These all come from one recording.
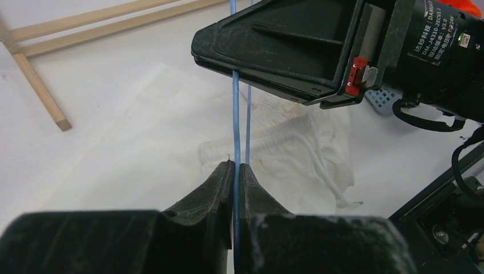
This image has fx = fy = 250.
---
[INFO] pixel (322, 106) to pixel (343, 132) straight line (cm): 28.7
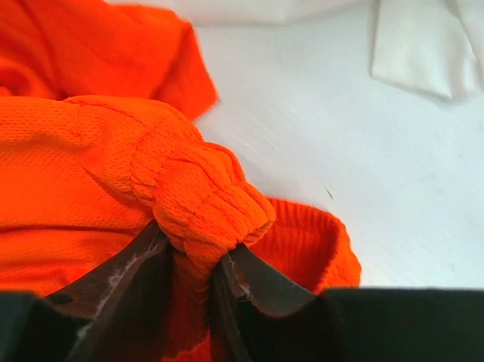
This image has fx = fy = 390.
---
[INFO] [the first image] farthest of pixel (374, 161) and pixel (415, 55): pixel (374, 161)
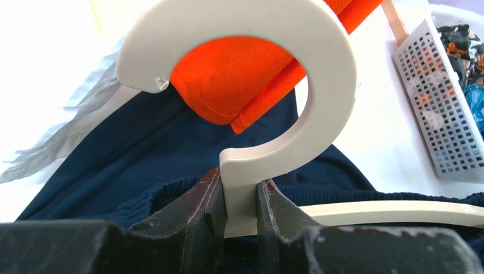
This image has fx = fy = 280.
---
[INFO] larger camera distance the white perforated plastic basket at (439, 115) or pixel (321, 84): white perforated plastic basket at (439, 115)
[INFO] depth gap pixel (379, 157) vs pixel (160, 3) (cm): 38.6
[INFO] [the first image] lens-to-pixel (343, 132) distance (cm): 44.0
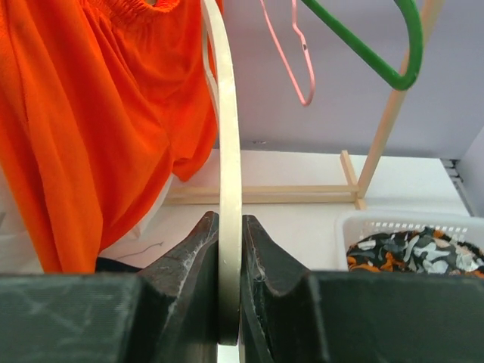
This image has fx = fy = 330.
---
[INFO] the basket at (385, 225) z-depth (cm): 53.0
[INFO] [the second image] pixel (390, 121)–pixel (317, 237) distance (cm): 10.8
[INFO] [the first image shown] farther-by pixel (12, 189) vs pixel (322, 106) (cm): 10.4
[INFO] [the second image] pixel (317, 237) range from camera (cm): 21.2
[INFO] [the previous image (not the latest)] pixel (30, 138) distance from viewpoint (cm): 18.4
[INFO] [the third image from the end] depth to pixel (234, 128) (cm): 24.3
